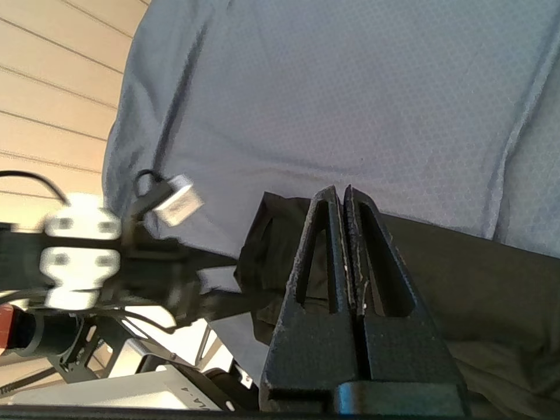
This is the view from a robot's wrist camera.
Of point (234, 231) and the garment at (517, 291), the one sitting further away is point (234, 231).
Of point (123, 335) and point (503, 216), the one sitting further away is point (123, 335).
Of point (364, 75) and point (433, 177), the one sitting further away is point (364, 75).
